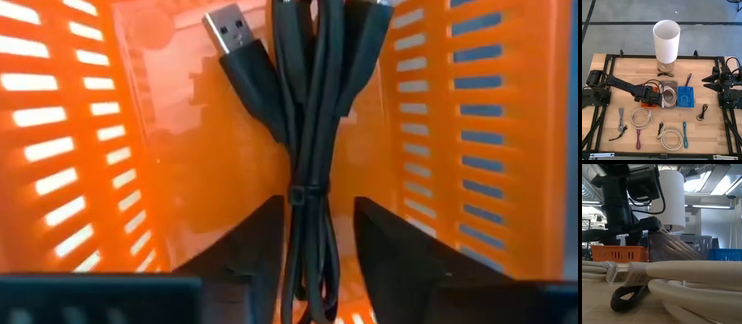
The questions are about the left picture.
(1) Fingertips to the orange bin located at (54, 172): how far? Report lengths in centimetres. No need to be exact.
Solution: 7 cm.
